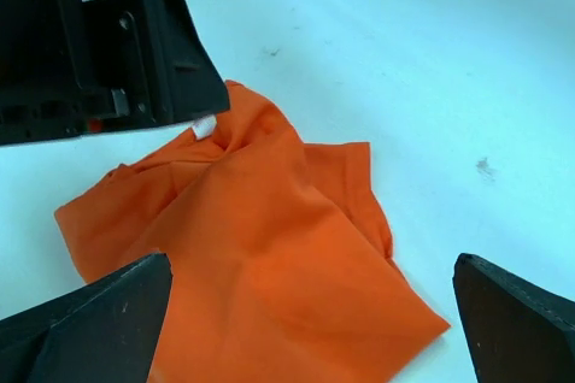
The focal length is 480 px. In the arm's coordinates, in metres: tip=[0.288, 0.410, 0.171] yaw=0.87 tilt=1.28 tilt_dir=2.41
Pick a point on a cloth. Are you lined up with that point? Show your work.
Cloth: pixel (295, 317)
Spot straight below the gripper: (292, 329)
Gap right in the picture ≈ 0.002 m
Gap up in the picture ≈ 0.007 m
Picture right, in the arm's axes = (cos(yaw), sin(yaw)) = (cos(0.87), sin(0.87)) = (0.645, 0.764)
Picture up, in the arm's axes = (-sin(yaw), cos(yaw)) = (-0.764, 0.645)
Move = gap right × picture right + gap up × picture up = 0.002 × (0.645, 0.764) + 0.007 × (-0.764, 0.645) = (-0.004, 0.006) m
New position = tip + move = (0.288, 0.410) + (-0.004, 0.006) = (0.284, 0.416) m
Length of the move = √((-0.004)² + 0.006²) = 0.007 m
Lined up (within 0.02 m)? 0.007 < 0.02, so yes
